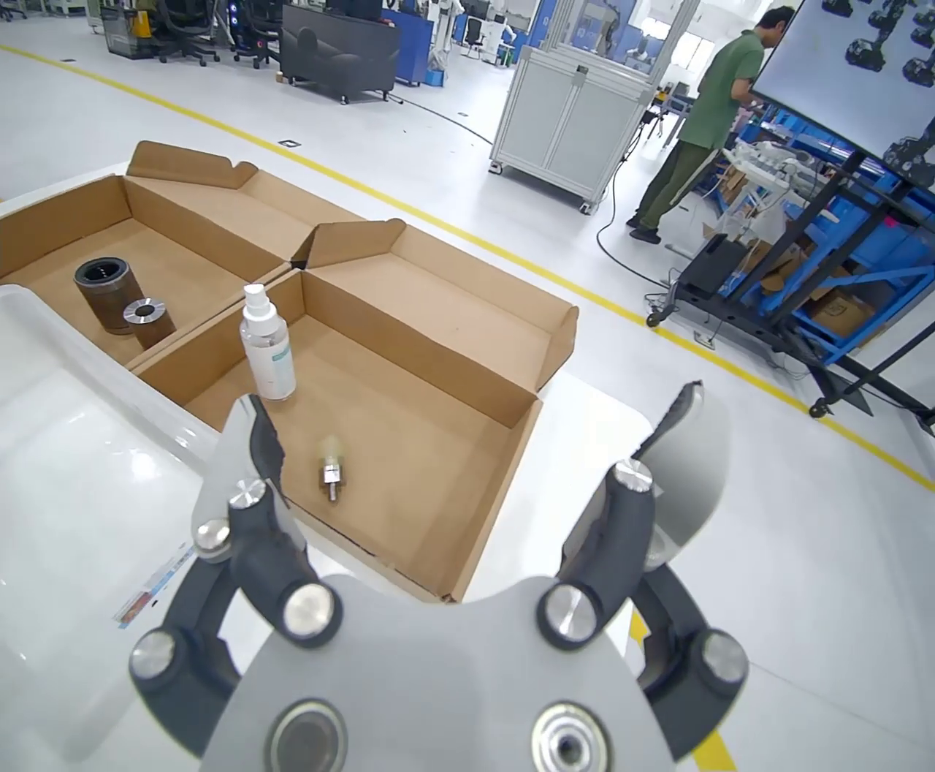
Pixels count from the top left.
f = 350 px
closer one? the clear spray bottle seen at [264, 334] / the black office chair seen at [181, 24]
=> clear spray bottle
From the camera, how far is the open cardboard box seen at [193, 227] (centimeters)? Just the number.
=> 45.2
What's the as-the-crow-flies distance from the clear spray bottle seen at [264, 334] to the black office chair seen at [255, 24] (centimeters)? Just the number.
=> 464.1
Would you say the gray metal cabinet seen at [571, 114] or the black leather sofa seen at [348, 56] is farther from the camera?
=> black leather sofa
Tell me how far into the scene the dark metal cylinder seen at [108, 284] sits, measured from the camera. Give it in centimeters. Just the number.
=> 33.3
